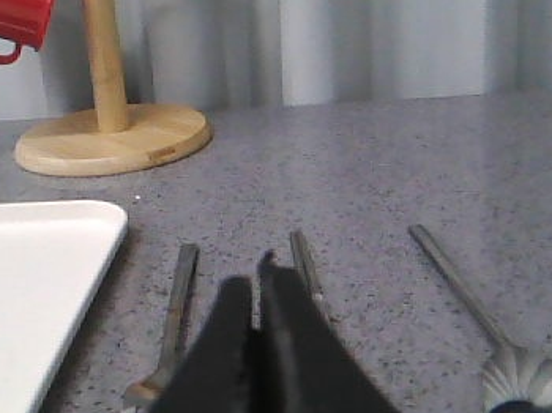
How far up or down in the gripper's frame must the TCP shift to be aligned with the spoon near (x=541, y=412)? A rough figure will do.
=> 12 cm down.
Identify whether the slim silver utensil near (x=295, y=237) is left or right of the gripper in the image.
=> Right.
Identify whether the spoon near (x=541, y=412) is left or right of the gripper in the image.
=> Right.
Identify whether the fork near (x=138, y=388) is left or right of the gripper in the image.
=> Left.
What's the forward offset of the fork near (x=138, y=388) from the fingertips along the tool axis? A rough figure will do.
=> 13 cm.
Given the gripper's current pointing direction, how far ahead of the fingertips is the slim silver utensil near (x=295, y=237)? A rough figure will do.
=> 28 cm.
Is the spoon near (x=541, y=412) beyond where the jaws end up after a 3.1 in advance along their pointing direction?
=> Yes.
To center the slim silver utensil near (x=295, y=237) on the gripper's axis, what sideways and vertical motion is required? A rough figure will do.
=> 2 cm to the right and 14 cm down.
